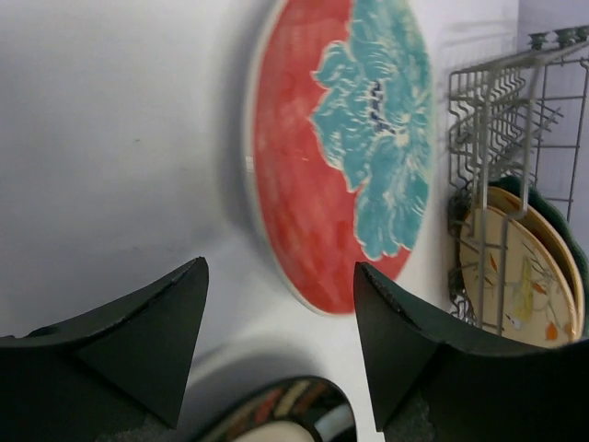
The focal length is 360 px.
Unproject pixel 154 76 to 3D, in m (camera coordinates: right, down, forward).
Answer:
(-0.057, -0.060, 0.146)

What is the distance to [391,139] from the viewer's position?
28.2 centimetres

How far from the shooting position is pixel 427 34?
1.087 feet

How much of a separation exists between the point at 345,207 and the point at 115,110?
153 mm

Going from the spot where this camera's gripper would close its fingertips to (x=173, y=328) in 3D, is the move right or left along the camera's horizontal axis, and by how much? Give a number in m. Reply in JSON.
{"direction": "left", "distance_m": 0.031}

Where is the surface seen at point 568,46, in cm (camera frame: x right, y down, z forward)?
(35.4, -22.7, 45.9)

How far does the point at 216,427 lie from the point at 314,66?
19.0 cm

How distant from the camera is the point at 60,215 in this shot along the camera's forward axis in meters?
0.126

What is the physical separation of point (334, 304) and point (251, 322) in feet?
0.172

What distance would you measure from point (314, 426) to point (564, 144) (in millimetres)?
675

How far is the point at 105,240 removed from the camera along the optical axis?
139mm

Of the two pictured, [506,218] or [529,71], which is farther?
[529,71]

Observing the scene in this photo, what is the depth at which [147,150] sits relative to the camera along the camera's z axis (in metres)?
0.148

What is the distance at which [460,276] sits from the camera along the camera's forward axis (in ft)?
1.578

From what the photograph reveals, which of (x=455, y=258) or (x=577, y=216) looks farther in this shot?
(x=577, y=216)

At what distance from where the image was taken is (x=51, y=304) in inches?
5.02

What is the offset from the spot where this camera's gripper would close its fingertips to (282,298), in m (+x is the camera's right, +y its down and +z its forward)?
(0.000, 0.029, 0.074)

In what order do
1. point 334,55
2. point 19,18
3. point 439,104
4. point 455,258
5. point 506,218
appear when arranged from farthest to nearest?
1. point 455,258
2. point 439,104
3. point 506,218
4. point 334,55
5. point 19,18

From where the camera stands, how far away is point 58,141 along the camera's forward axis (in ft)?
0.404

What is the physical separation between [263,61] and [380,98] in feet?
0.433

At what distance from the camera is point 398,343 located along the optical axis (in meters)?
0.086

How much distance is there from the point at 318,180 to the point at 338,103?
0.051 m

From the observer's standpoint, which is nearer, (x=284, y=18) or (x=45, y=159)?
(x=45, y=159)

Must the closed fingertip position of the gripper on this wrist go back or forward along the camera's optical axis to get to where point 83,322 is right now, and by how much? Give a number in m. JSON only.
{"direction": "back", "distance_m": 0.069}

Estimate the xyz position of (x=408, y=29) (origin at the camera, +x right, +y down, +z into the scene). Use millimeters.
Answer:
(82, -138, 254)

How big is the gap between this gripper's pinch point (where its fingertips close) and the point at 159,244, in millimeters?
53

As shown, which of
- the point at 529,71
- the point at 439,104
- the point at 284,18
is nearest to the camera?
the point at 284,18
